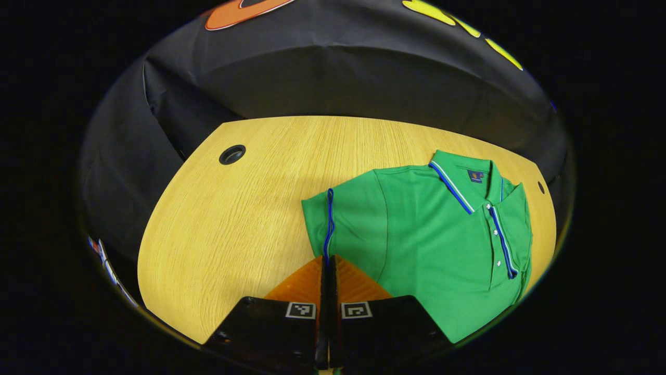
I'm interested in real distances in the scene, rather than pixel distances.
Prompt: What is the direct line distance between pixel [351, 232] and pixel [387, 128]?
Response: 23.3 centimetres.

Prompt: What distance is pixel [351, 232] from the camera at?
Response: 16.4 centimetres.

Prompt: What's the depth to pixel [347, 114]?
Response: 30.3 centimetres.

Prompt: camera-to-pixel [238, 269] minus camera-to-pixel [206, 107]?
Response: -14.3 centimetres.

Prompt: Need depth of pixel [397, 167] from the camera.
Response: 21.5 centimetres.

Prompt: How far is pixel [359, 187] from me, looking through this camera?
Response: 19.9 centimetres.

